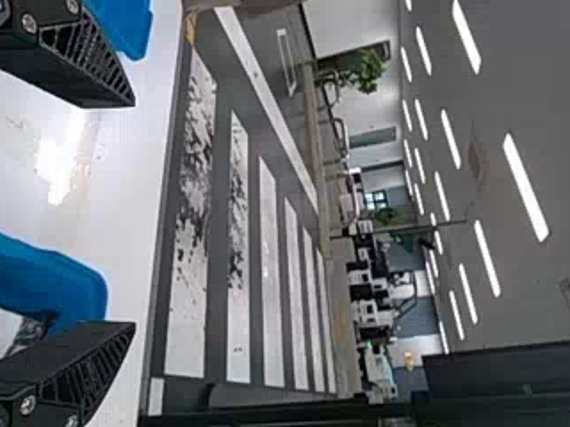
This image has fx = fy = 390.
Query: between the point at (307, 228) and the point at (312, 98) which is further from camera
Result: The point at (312, 98), I'd say.
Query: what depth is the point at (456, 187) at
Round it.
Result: The depth is 7.8 metres.
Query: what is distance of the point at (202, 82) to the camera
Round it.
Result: Estimated at 2.9 metres.
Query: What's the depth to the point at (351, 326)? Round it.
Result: Somewhere near 7.8 metres.
